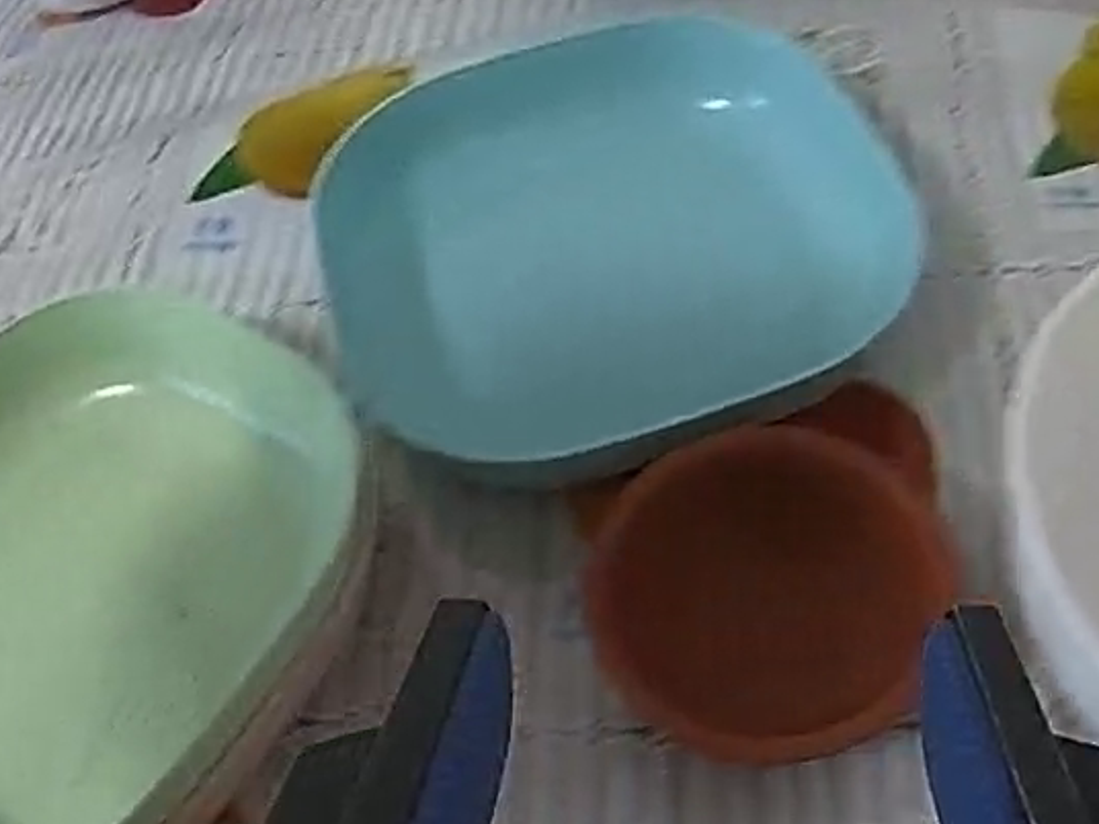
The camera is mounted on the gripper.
If this photo were cut into a left photo and a right photo, which one, right or left, would the brown dish near (776, 585) mostly fit into?
1) left 2) right
2) right
Would a small pan to the right move the green square plate near (78, 564) closer to the edge of the picture?
1) no 2) yes
2) yes
